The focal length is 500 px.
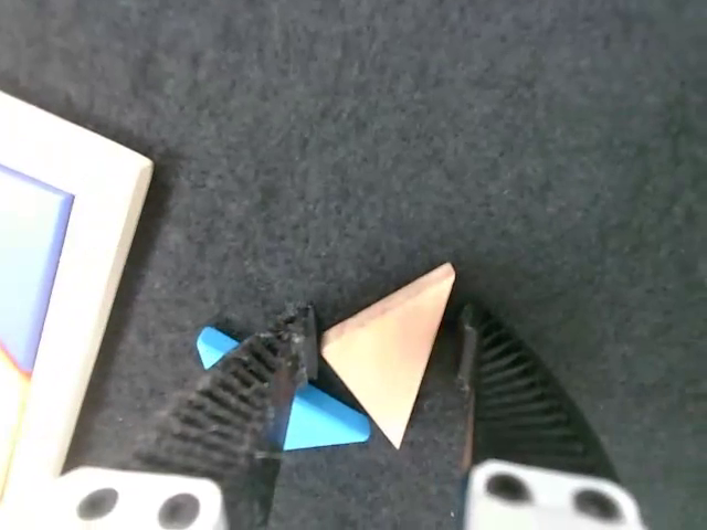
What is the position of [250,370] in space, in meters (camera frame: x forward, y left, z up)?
(0.105, 0.020, -0.024)

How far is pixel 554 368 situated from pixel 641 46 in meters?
0.077

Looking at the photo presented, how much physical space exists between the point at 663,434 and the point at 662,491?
2.3 cm

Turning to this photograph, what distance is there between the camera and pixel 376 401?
12.9cm

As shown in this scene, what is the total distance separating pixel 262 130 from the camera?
0.106 m

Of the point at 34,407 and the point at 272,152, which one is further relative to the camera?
the point at 34,407

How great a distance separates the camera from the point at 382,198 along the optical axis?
4.44 inches

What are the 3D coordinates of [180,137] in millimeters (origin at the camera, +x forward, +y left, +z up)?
(107, 35, 26)

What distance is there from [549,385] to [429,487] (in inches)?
2.79

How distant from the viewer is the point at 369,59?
0.332 ft

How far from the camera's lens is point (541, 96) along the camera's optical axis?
10.5 cm

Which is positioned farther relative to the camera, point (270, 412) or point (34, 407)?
point (34, 407)

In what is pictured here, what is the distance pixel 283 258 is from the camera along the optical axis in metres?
0.119

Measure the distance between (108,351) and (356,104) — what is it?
87mm

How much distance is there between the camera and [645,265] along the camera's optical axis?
4.72 inches

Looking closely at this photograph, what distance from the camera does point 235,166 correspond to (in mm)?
109

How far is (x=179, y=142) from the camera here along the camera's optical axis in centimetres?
10.7

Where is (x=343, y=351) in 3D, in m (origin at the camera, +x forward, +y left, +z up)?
(0.123, 0.001, -0.023)

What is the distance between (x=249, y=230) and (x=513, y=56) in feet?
0.220

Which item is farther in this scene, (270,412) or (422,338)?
(422,338)

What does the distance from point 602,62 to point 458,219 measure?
4.2 cm
